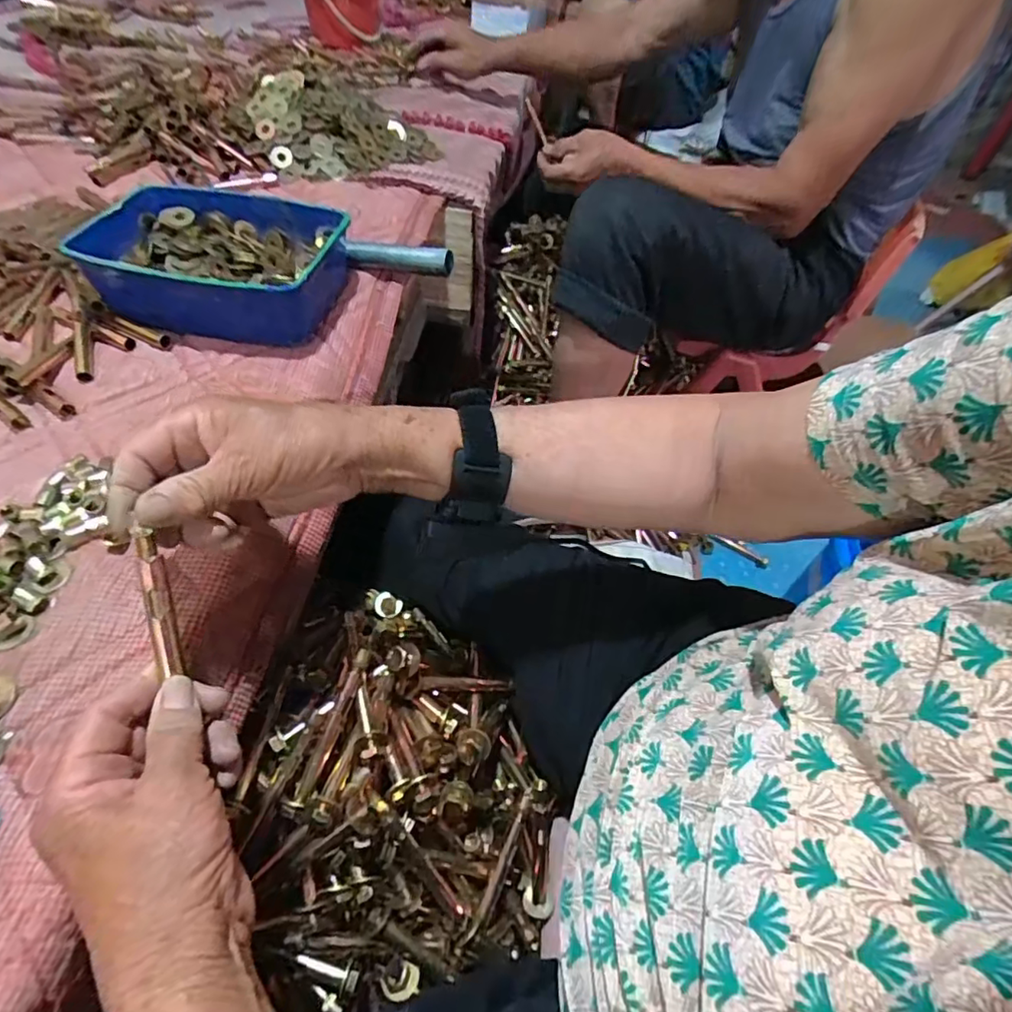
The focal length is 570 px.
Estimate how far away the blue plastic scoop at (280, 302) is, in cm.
50.6
